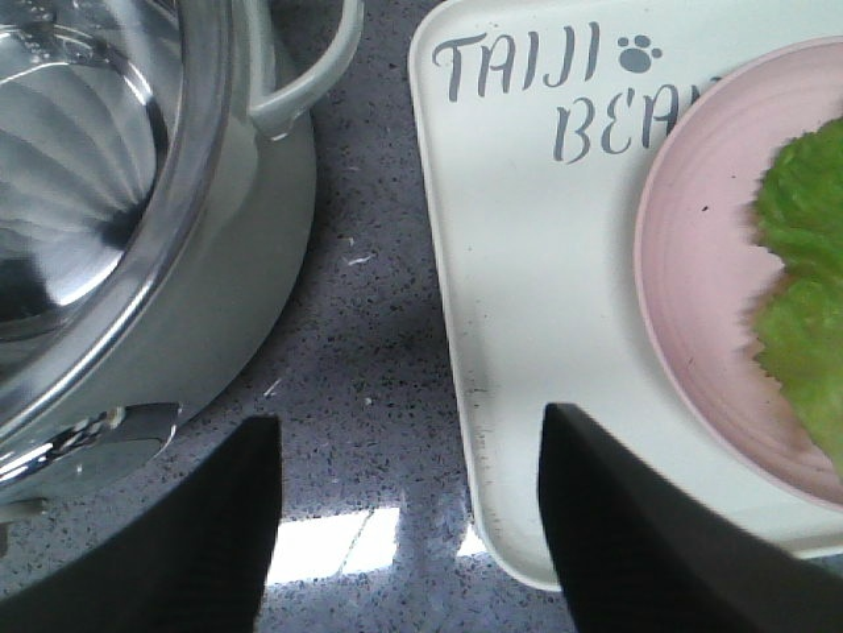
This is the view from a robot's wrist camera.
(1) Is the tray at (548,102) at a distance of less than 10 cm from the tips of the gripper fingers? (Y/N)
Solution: N
